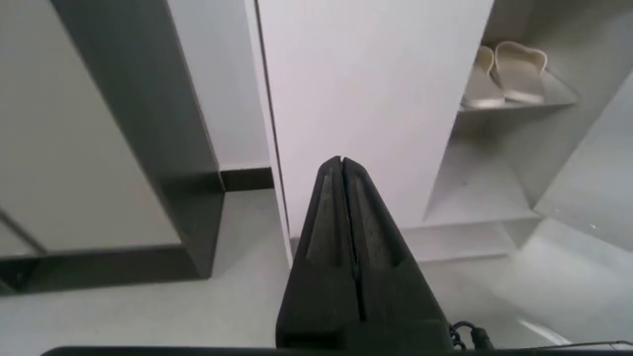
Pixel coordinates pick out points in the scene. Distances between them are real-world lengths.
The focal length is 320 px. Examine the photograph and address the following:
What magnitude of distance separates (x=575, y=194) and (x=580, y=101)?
6.26 inches

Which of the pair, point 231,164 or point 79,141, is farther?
point 231,164

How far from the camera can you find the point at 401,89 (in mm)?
404

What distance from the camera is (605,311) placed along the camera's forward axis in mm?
642

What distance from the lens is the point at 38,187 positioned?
0.468 meters

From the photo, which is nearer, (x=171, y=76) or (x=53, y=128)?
(x=53, y=128)

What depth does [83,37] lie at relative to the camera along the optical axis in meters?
0.340

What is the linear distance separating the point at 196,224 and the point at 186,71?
0.303 metres

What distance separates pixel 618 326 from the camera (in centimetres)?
62.3

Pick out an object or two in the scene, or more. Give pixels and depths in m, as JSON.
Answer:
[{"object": "white slippers", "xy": [509, 73], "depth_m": 0.540}]

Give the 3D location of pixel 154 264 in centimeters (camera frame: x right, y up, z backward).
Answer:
(-32.6, -16.7, -66.4)

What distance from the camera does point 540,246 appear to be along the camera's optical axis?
28.89 inches

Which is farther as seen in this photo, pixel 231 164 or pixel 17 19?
pixel 231 164

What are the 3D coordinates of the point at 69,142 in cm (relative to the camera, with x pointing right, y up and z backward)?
(-31.1, 5.0, -41.3)

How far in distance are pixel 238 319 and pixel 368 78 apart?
1.730 feet

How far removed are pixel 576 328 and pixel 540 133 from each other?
0.382 m

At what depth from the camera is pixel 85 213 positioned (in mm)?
513

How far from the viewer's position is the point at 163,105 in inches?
20.73
